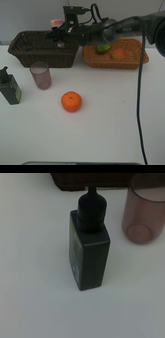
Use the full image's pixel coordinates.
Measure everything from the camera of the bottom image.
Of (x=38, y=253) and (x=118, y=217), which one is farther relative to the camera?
(x=118, y=217)

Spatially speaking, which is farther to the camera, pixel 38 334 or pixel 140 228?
pixel 140 228

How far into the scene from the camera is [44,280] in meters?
0.42

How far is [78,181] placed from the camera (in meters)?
0.50

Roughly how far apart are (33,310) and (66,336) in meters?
0.06

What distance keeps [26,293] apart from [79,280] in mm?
75

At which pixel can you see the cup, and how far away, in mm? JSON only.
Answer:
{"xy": [149, 206], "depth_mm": 390}

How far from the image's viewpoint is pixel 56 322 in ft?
1.25

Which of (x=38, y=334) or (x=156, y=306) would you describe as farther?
(x=156, y=306)

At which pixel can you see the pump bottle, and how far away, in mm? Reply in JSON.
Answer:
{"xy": [90, 247], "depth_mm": 335}

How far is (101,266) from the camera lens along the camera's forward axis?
0.37m

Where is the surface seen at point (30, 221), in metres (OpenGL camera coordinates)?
(-0.085, 0.055, -0.484)

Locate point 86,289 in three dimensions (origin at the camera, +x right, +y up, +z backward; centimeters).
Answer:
(0.5, -4.7, -41.0)

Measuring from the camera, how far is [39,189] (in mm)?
531

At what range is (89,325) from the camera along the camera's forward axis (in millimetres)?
382

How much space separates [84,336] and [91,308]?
0.04 metres

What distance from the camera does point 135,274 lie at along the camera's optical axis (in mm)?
433

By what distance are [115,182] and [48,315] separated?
26.7 cm

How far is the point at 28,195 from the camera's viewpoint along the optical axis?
52.1 cm
